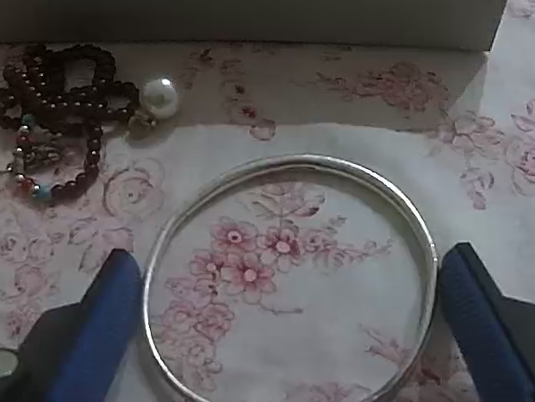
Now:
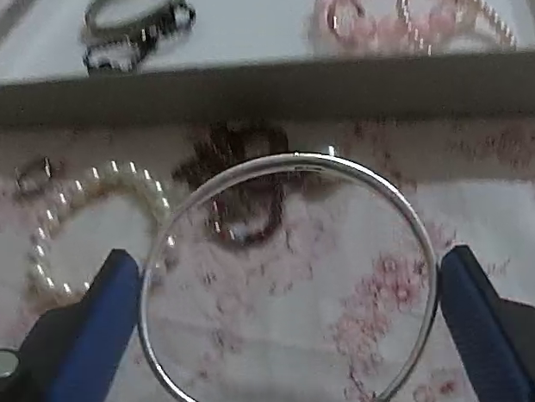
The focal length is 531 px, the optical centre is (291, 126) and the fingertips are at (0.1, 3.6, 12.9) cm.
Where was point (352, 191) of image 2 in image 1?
[190, 134]
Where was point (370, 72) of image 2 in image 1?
out of view
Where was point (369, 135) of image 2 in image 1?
[218, 62]
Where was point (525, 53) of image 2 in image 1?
out of view
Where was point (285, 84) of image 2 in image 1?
out of view
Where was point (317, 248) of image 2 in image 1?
[141, 208]
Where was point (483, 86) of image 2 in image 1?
[369, 9]
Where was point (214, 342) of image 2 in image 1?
[10, 329]
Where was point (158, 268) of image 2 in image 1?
out of view
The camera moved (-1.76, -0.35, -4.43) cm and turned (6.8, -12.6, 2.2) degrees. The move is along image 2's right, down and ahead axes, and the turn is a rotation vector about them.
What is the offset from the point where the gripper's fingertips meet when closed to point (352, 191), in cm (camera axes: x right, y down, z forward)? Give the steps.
Match in image 1: (190, 134)
Lens distortion: small
Without the rotation = (190, 134) rotated by (-6.8, 12.6, -2.2) degrees = (309, 199)
Parallax in x = 309 - 352 = -43 px
Pixels from centre = 309 - 291 = 18 px
Depth = (focal length × move right - pixels from centre × move ahead) / parallax = (531 × (-1.76) - 18 × (-4.43)) / (-43) = (-934.56 - (-79.74)) / (-43) = -854.82 / (-43) = 19.9 cm
Right of the camera = (x - centre x) × depth / focal length = (352 - 291) × 19.9 / 531 = 2.3 cm
Down from the camera = (y - centre y) × depth / focal length = (191 - 126) × 19.9 / 531 = 2.4 cm
From the fingertips = (right, down, depth) - fingertips = (2.3, 2.4, 19.9) - (0.1, 3.6, 12.9) = (2.2, -1.2, 7.0) cm
Would closing now pinch that exact spot? no
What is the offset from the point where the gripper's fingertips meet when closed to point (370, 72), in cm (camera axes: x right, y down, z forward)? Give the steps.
Match in image 1: out of view, so can't triangulate
Depth by eye ≈ 19.6 cm
Right of the camera = (x - centre x) × depth / focal length = (370 - 291) × 19.6 / 531 = 2.9 cm
Down from the camera = (y - centre y) × depth / focal length = (72 - 126) × 19.6 / 531 = -2.0 cm
From the fingertips = (right, down, depth) - fingertips = (2.9, -2.0, 19.6) - (0.1, 3.6, 12.9) = (2.8, -5.6, 6.7) cm
Would closing now pinch that exact spot? no
